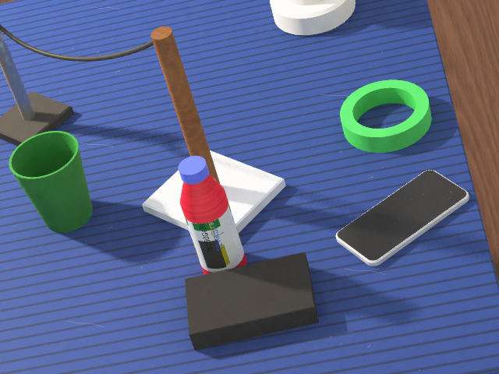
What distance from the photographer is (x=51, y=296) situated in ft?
5.151

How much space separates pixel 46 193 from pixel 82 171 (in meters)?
0.051

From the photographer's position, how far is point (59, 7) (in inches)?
79.74

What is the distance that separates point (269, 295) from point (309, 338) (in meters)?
0.063

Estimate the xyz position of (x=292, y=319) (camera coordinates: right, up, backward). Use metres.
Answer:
(0.045, -0.137, -1.442)

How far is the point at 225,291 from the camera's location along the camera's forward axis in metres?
1.478

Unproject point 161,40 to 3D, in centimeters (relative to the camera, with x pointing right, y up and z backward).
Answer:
(-9.3, 15.4, -146.7)

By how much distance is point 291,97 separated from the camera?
5.728 ft

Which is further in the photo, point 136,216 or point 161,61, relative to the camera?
point 136,216

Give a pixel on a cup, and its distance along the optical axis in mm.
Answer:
(58, 188), 1592 mm

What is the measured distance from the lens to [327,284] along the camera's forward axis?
148.8 cm

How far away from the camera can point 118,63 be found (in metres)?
1.885

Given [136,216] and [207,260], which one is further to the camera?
[136,216]

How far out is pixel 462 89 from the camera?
269.4 centimetres

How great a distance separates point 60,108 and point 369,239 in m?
0.505

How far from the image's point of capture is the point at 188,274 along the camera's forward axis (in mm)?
1547

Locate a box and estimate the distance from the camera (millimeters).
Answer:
(250, 301), 1460 millimeters

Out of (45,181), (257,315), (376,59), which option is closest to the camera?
(257,315)

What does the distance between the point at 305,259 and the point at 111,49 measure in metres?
0.560
